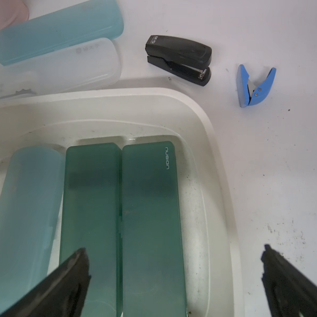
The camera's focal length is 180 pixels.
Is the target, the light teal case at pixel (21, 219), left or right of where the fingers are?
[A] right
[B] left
B
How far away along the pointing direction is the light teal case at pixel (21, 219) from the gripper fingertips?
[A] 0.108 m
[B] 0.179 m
A
